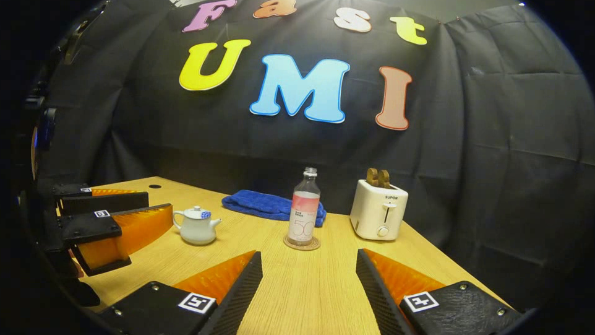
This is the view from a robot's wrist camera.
front-most of the point at x=220, y=241, the point at x=176, y=186	the point at x=220, y=241
the point at x=266, y=217 camera distance	572 mm
spatial distance the point at x=184, y=168 to the point at x=428, y=184	1028 mm
the point at x=428, y=184 distance from lens	674 mm
range to the point at x=372, y=125	700 mm
the point at x=214, y=104 range from camera	706 mm
the point at x=184, y=168 observed depth	742 mm
